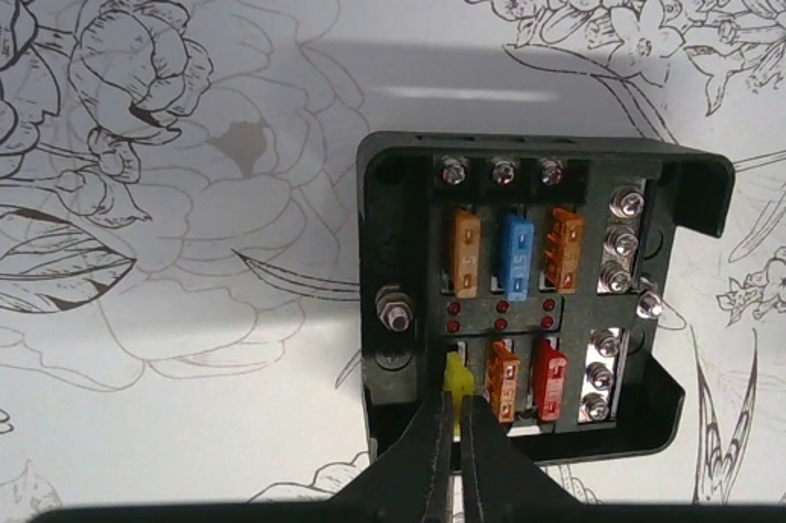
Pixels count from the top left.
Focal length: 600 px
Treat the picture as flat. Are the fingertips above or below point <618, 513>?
above

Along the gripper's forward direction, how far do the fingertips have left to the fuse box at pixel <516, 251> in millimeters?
around 21 millimetres

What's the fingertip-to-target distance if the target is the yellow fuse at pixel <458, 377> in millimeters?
around 10 millimetres

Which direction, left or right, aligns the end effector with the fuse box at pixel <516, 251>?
right

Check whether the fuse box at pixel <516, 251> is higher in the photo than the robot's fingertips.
yes

